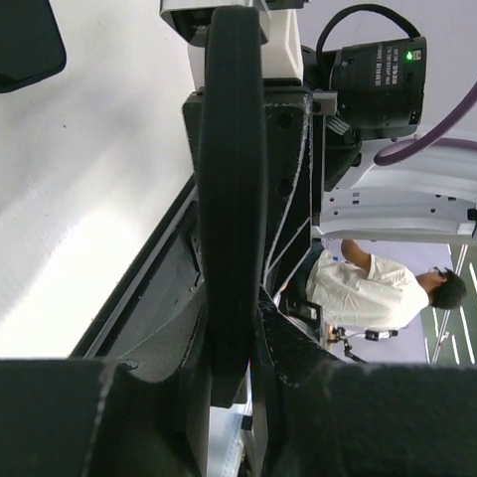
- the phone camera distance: 9in
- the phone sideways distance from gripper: 5in left
